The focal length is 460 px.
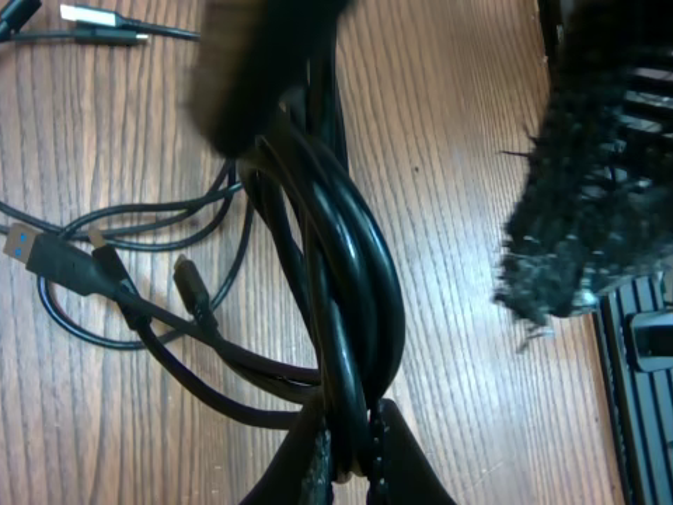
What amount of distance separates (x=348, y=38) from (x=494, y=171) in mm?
154

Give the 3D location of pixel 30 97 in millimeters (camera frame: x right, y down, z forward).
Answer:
(-176, -89, 270)

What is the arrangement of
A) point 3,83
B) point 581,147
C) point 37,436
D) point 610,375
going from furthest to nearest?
point 610,375 > point 3,83 > point 37,436 > point 581,147

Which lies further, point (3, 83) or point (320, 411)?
point (3, 83)

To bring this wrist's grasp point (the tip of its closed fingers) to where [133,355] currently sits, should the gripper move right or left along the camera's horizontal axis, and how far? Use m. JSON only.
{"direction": "left", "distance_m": 0.118}

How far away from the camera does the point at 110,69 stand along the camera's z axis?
0.286 m

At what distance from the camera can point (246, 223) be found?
295 millimetres

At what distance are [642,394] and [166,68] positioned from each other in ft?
1.386

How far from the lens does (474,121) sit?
14.37 inches

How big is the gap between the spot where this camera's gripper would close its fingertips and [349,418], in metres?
0.014

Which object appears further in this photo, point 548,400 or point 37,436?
point 548,400

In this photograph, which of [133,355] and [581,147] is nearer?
[581,147]

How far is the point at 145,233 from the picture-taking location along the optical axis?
0.906 ft

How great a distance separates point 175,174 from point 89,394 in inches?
5.31

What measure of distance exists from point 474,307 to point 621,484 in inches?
7.41

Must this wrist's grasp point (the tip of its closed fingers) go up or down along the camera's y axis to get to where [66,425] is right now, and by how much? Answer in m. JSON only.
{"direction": "down", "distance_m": 0.058}

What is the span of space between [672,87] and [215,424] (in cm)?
26.7

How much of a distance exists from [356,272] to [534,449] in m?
0.319

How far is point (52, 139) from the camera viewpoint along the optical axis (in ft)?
0.884

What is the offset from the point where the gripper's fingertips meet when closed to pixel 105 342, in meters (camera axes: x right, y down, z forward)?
(-0.132, 0.016, 0.163)

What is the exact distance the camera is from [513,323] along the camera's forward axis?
0.344 metres

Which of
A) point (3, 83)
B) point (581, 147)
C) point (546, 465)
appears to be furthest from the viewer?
point (546, 465)

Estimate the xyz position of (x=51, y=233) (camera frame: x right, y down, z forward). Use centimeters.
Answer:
(-15.8, -1.1, 25.9)

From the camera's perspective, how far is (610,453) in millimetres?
351

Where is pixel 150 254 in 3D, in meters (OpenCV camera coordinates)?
(-0.110, 0.001, 0.275)

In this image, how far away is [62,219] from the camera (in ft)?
0.867

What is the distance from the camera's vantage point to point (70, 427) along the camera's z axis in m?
0.248
